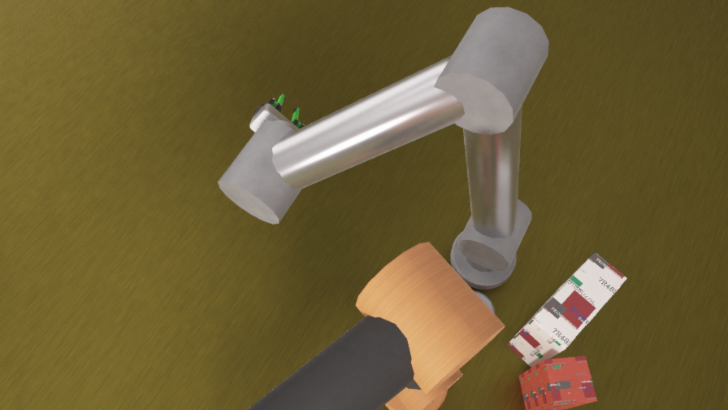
Question: farther from camera: the spot at (271, 137) than the spot at (513, 325)? True or false?
Answer: False

Question: what is distance of the box seen at (557, 384) to the camera
In cm, please.
Answer: 84.3 cm

Question: How far is it from the box seen at (557, 384) over to the spot at (655, 397), in cm?
Answer: 31.1 cm

Question: Depth comparison between the spot at (145, 329) and the spot at (123, 67): which is farther?
Answer: The spot at (123, 67)

Question: what is distance of the spot at (62, 189) to the camera
In cm, please.
Answer: 127.8 cm

Question: Pick the farther one: the spot at (655, 397) or the spot at (170, 185).
Answer: The spot at (170, 185)

